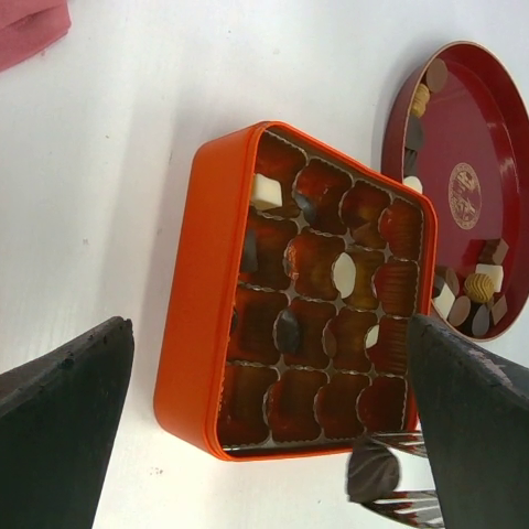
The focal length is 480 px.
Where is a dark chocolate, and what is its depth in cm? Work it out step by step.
Pixel: (371, 462)
Edge pixels: (373, 441), (373, 500)
Size in pixels = 500 - 441 = 59 px
Real size ≈ 2.5 cm
Depth = focal length * real size / size in pixels = 480 * 2.5 / 59 = 20.3 cm
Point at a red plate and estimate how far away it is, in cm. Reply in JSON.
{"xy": [478, 142], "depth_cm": 52.7}
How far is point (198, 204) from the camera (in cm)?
27.6
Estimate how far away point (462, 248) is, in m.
0.497
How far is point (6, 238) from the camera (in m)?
0.224
